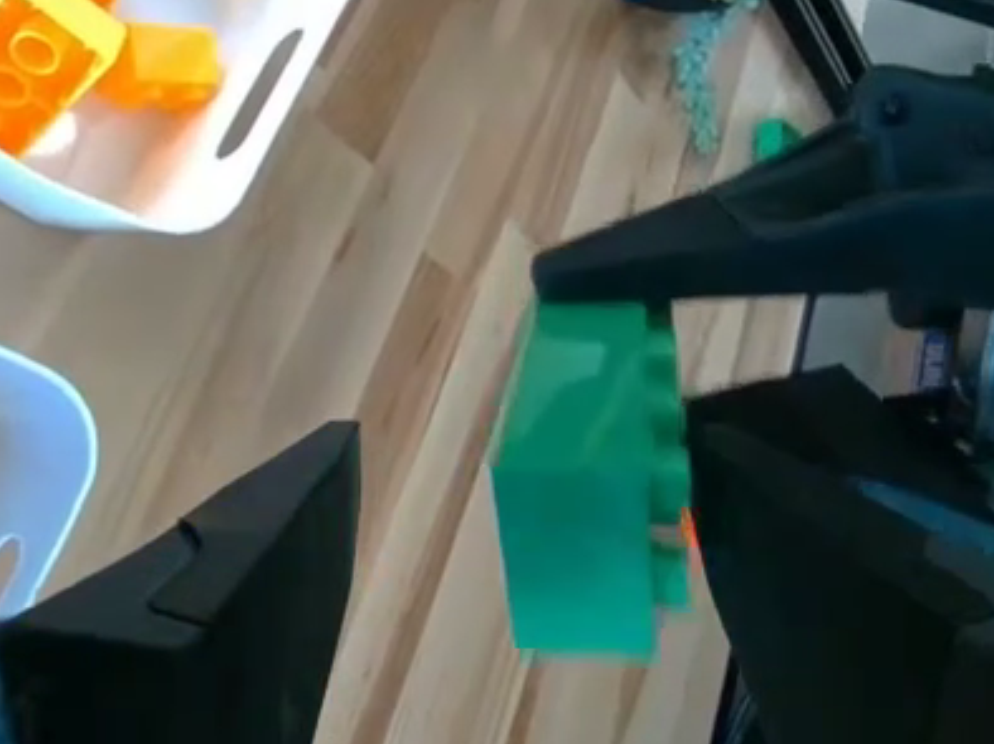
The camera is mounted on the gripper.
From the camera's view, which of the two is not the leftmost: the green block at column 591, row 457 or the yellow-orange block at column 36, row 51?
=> the green block
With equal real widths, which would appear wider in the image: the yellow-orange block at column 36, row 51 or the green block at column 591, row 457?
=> the green block
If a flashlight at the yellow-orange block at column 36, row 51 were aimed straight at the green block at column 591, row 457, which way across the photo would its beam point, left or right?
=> right
